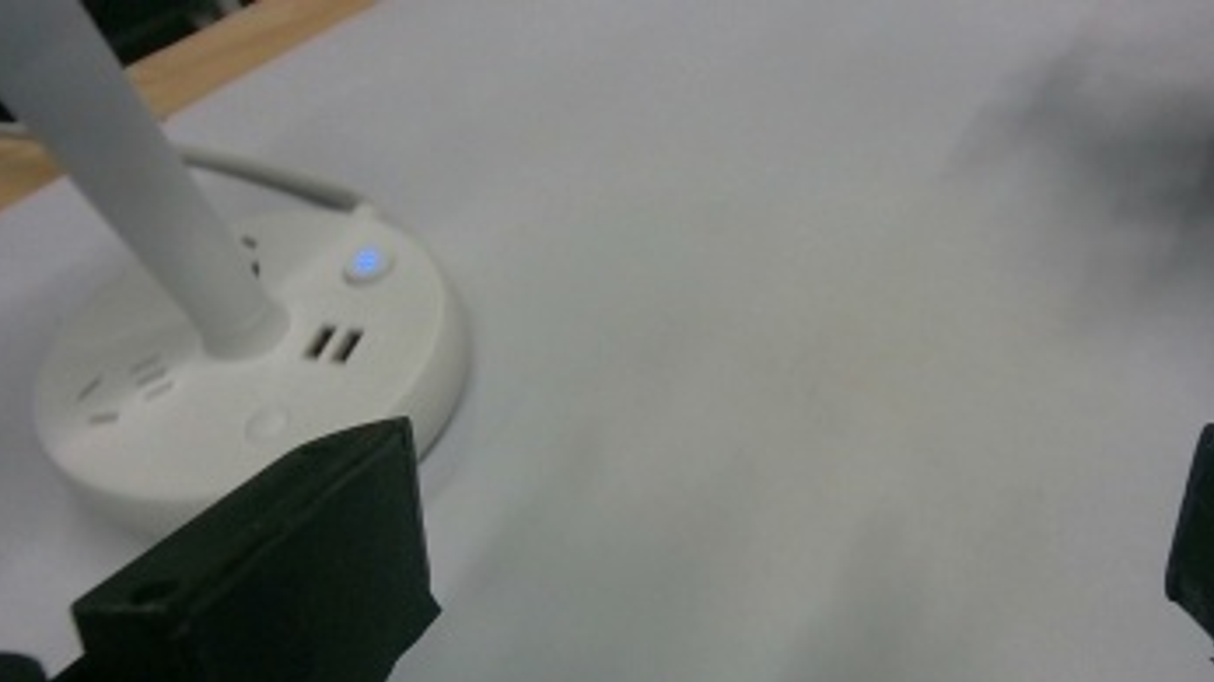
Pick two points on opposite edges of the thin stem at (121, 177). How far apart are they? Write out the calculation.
True size ≈ 2.1 cm
Edges: (88, 199), (170, 146)
Apparent size = √((170 − 88)² + (199 − 146)²) = 98 px
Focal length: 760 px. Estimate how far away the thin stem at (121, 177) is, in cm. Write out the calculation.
Depth = focal length × true size / apparent size = 760 × 2.1 / 98 = 16.3 cm
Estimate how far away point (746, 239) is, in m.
0.292
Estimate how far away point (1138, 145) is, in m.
0.334
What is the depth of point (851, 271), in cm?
28.3
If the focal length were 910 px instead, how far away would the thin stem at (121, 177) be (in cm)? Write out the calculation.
Depth = focal length × true size / apparent size = 910 × 2.1 / 98 = 19.5 cm
